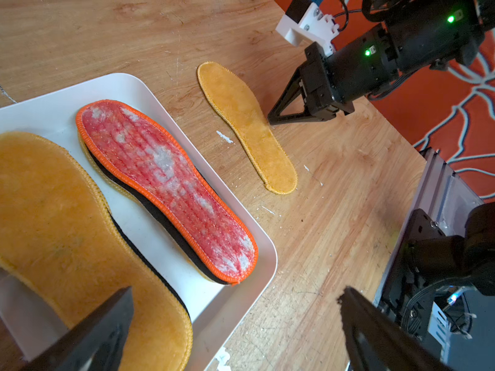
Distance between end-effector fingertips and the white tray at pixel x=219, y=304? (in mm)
That's about 137 mm.
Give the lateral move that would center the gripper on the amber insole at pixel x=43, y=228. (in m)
Just about 0.147 m left.
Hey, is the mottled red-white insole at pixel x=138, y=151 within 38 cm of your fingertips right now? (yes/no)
yes
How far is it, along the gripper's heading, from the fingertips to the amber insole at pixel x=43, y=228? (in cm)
6.5 cm ahead.
